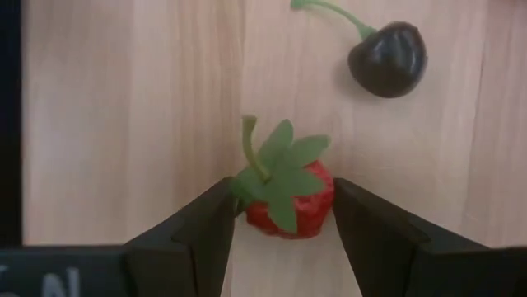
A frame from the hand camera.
How much lateral travel brings the tool tip in line with the dark cherry at (387,58)?
A) 3.0 cm left
B) 3.0 cm right
=> B
How much higher or lower than the tool line is the dark cherry at (387,58), as seen by the wrist camera?
A) 5.2 cm up
B) 5.2 cm down
=> A
How far are the pincers' tips from the small red strawberry at (282,186) (cm)?
=> 1.4 cm
